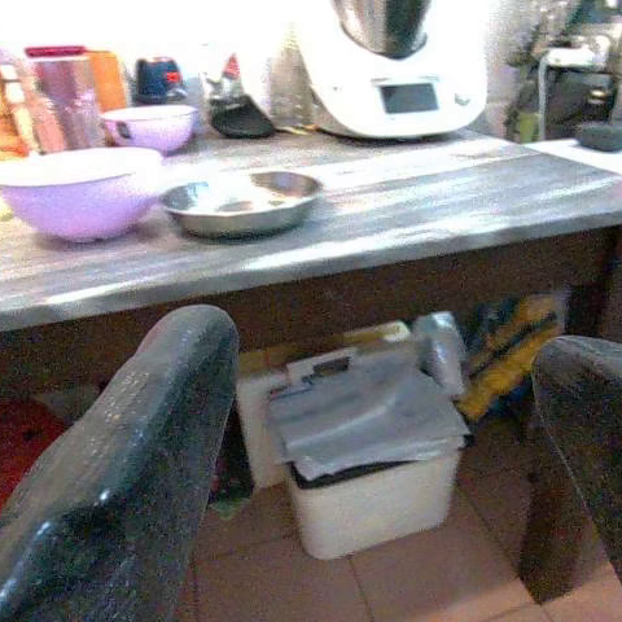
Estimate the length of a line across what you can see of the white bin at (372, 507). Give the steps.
Physical size ≈ 29.7 cm
Opposite edges: (297, 516), (450, 498)
Size in pixels = √((450 − 297)² + (516 − 498)²) = 154 px
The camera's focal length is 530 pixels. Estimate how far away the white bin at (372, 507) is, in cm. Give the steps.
Depth = focal length × physical size ÷ size in pixels = 530 × 29.7 ÷ 154 = 102.2 cm
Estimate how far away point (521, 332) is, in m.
0.954
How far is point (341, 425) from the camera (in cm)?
91.2
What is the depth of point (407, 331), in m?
1.153
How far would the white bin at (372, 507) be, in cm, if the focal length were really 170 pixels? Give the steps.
Depth = focal length × physical size ÷ size in pixels = 170 × 29.7 ÷ 154 = 32.8 cm
